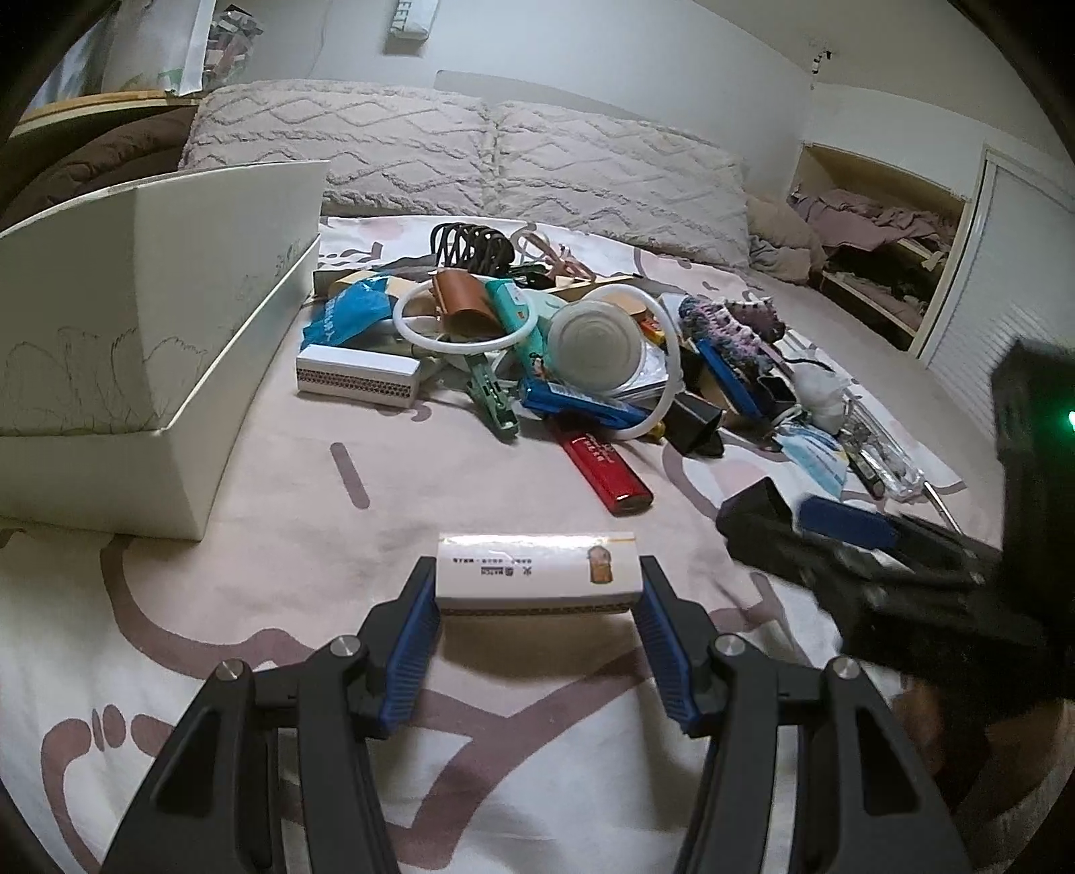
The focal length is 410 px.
Question: Hey, the place where the white matchbox at pixel (x=538, y=563) is: how would the red lighter at pixel (x=609, y=468) have to move to get there, in the camera's left/right, up/down and forward/back?
Answer: 1.3 inches to the left / 0.9 inches down / 3.1 inches back

Question: Given a 0.4 inches finger opening, is the white matchbox narrow enough? Answer yes or no.
Answer: no

